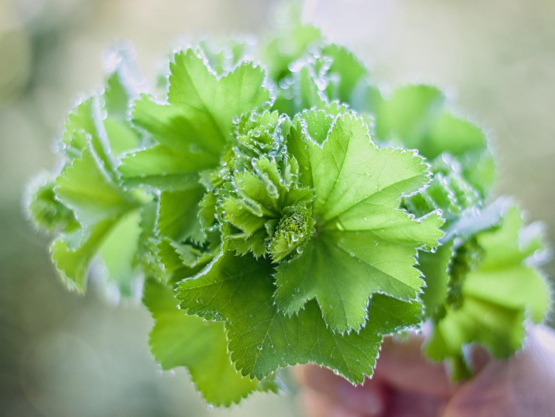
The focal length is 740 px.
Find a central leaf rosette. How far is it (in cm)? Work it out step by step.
Position in the image: (327, 213)
Opposite edges: (242, 120), (410, 300)
Apparent span = sqrt((410 - 242)^2 + (300 - 120)^2) = 246 px
True span: about 6.1 cm
Distance from the camera = focal length * true span / apparent span = 740 * 6.1 / 246 = 18.3 cm
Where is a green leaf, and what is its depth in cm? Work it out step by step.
Position in the image: (278, 331)
Opposite edges: (178, 292), (378, 347)
Apparent span = sqrt((378 - 178)^2 + (347 - 292)^2) = 207 px
True span: about 5.2 cm
Distance from the camera = focal length * true span / apparent span = 740 * 5.2 / 207 = 18.6 cm
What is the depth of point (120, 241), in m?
0.233
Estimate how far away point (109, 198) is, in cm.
21.6
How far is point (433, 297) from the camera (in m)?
0.206
